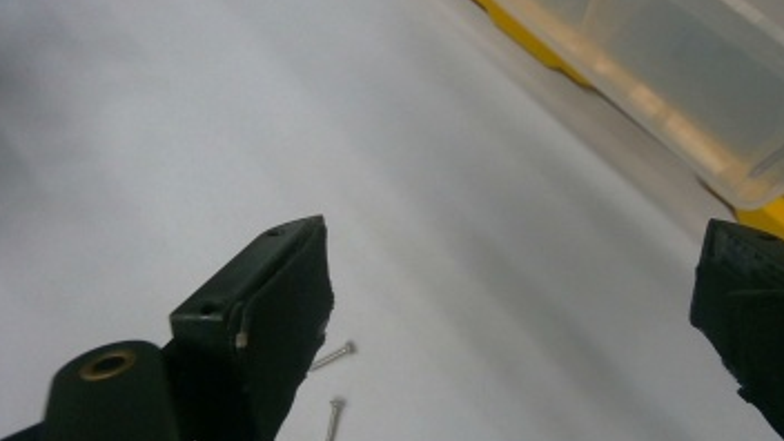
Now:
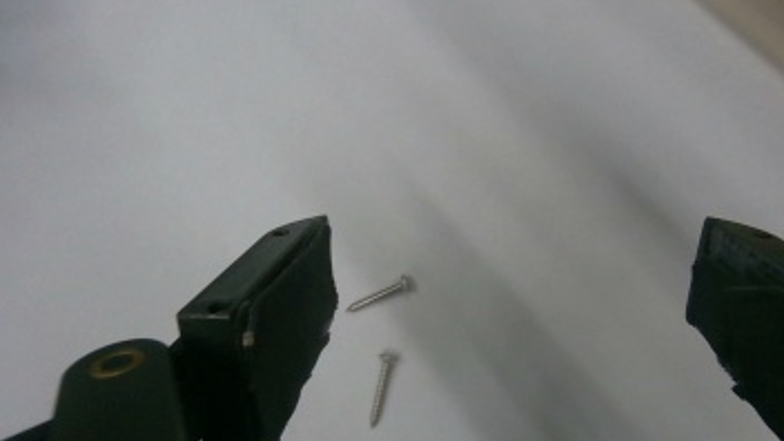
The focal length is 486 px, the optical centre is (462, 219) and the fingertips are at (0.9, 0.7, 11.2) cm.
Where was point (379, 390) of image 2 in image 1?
[331, 427]
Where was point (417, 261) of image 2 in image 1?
[358, 331]
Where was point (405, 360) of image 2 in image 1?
[351, 405]
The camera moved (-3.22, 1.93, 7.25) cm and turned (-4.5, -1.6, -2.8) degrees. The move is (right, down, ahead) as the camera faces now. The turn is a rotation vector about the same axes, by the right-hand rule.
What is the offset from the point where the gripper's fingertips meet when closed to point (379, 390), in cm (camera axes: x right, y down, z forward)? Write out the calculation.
In image 1: (331, 427)
Lens distortion: small
Without the rotation = (331, 427) rotated by (4.5, 1.6, 2.8) degrees = (340, 376)
Disparity in x = 340 - 379 = -39 px
Pixels from centre = 340 - 462 = -122 px
Depth = (focal length * move right - pixels from centre * move ahead) / disparity = (486 * (-3.22) - (-122) * 7.25) / (-39) = (-1564.92 - (-884.5)) / (-39) = -680.42 / (-39) = 17.4 cm
Right of the camera = (x - centre x) * depth / focal length = (379 - 462) * 17.4 / 486 = -3.0 cm
Down from the camera = (y - centre y) * depth / focal length = (390 - 219) * 17.4 / 486 = 6.1 cm
Offset = (right, down, depth) - fingertips = (-3.0, 6.1, 17.4) - (0.9, 0.7, 11.2) = (-3.9, 5.4, 6.2) cm
Between the fingers? no
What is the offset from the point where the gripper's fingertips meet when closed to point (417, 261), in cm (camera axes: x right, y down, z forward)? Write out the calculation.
In image 1: (358, 331)
Lens distortion: small
Without the rotation = (358, 331) rotated by (4.5, 1.6, 2.8) degrees = (369, 286)
Disparity in x = 369 - 417 = -48 px
Pixels from centre = 369 - 462 = -93 px
Depth = (focal length * move right - pixels from centre * move ahead) / disparity = (486 * (-3.22) - (-93) * 7.25) / (-48) = (-1564.92 - (-674.25)) / (-48) = -890.67 / (-48) = 18.6 cm
Right of the camera = (x - centre x) * depth / focal length = (417 - 462) * 18.6 / 486 = -1.7 cm
Down from the camera = (y - centre y) * depth / focal length = (261 - 219) * 18.6 / 486 = 1.6 cm
Offset = (right, down, depth) - fingertips = (-1.7, 1.6, 18.6) - (0.9, 0.7, 11.2) = (-2.6, 0.9, 7.4) cm
Between the fingers? no
